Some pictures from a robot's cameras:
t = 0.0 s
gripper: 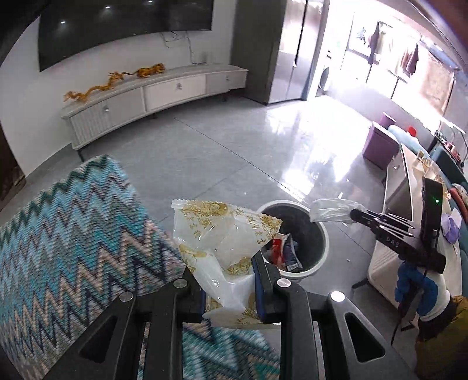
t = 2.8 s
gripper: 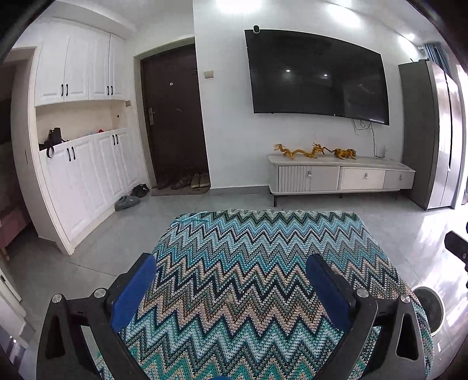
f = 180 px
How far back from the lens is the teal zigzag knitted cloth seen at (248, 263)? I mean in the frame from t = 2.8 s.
37.3 cm
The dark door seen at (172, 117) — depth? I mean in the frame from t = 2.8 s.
212.2 cm
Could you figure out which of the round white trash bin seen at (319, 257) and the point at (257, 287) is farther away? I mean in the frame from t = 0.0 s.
the round white trash bin seen at (319, 257)
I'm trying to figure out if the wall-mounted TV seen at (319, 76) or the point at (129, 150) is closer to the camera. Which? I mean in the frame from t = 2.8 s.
the wall-mounted TV seen at (319, 76)
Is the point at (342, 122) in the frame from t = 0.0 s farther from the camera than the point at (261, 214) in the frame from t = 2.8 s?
yes
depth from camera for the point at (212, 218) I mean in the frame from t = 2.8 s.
54.9 cm
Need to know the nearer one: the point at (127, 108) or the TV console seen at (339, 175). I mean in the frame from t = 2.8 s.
the TV console seen at (339, 175)
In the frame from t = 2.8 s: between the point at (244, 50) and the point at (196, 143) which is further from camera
the point at (196, 143)
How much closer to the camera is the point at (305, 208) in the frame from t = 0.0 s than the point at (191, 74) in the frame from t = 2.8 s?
130.1 cm
